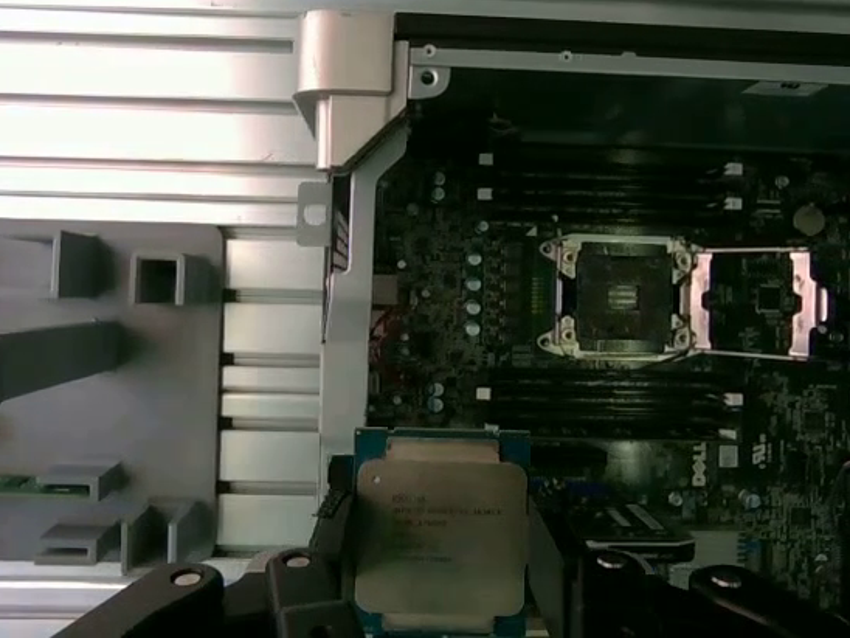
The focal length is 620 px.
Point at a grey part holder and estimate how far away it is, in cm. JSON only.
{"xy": [177, 280], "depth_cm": 34.0}
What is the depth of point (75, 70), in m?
0.39
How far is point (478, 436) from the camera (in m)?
0.16
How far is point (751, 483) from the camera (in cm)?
37.2
